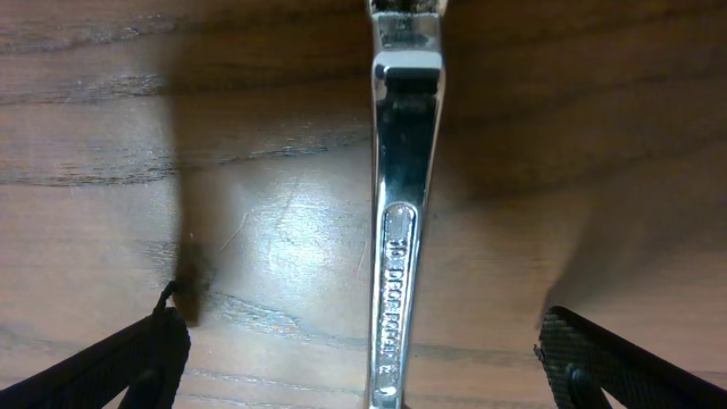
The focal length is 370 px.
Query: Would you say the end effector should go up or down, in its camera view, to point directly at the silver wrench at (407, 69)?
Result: It has to go up to point at the silver wrench at (407, 69).
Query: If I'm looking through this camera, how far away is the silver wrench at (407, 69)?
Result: 5.5cm or so.
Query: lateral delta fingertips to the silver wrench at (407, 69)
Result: 0.7cm to the right or so.
